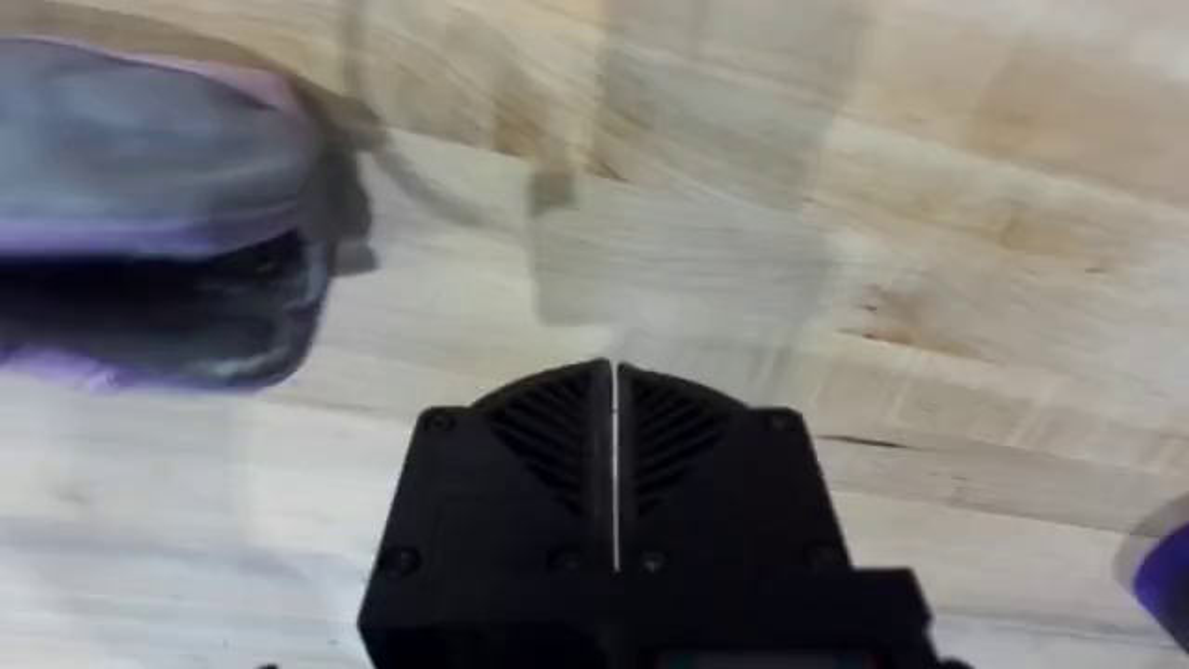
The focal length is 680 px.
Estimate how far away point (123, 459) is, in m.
0.316
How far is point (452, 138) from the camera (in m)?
0.256
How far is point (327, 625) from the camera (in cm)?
38.5
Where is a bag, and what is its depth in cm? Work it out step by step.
Pixel: (168, 272)
Edges: (165, 58), (165, 383)
Apparent size = 383 - 58 = 325 px
True size: about 10.0 cm
Depth = focal length * true size / apparent size = 680 * 10.0 / 325 = 20.9 cm
